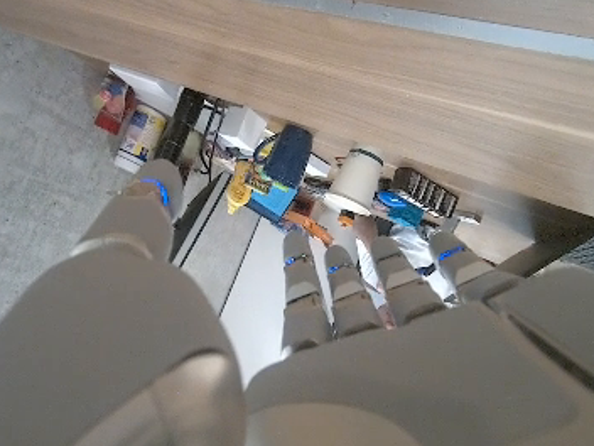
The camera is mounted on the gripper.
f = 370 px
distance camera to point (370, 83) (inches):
15.5
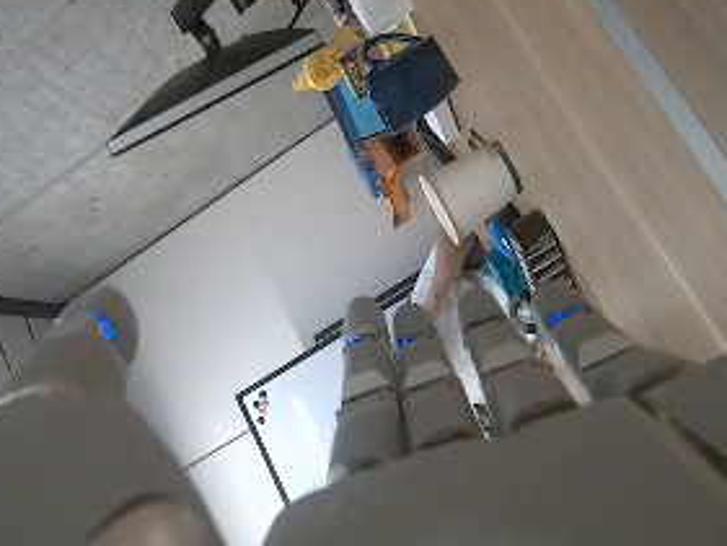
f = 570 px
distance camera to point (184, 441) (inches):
92.6
